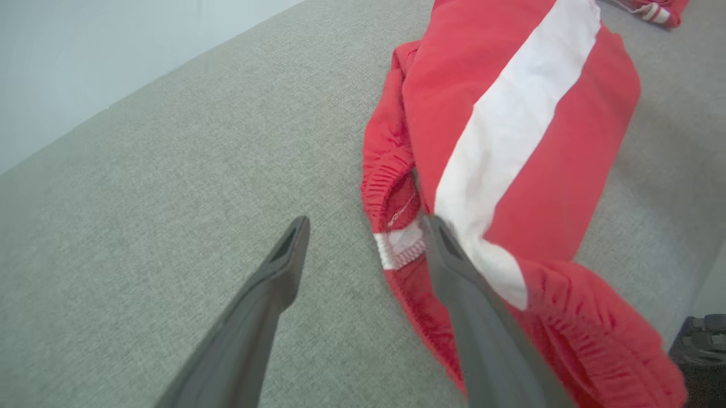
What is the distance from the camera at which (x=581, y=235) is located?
14.8 cm

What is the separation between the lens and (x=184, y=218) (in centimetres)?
16.9

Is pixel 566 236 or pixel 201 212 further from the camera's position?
pixel 201 212

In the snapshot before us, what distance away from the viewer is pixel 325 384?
0.126 meters

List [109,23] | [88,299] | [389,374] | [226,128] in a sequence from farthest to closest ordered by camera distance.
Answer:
[109,23], [226,128], [88,299], [389,374]

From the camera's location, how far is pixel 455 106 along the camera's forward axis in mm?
141

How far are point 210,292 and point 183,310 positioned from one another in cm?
1.6

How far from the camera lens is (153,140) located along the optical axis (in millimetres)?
211

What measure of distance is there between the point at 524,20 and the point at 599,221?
137 mm

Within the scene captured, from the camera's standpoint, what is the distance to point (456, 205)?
0.110 m

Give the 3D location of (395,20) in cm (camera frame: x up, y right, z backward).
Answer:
(19.2, 3.2, -26.4)

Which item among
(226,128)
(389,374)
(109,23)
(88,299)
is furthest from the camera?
(109,23)

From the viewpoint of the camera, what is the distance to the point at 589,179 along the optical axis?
15.5 centimetres

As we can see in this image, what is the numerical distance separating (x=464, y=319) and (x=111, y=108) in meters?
0.350

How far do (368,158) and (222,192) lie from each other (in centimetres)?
9.8

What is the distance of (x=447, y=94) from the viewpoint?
0.146 m

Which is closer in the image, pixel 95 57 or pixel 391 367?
pixel 391 367

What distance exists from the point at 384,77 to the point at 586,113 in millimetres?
140

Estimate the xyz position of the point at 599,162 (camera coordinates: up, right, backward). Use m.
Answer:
(0.032, 0.141, -0.158)

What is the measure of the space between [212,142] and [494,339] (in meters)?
0.214

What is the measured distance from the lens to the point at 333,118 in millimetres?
201

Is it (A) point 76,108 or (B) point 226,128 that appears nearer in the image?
(B) point 226,128

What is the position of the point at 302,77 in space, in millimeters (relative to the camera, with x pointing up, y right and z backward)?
(118, -51, -230)
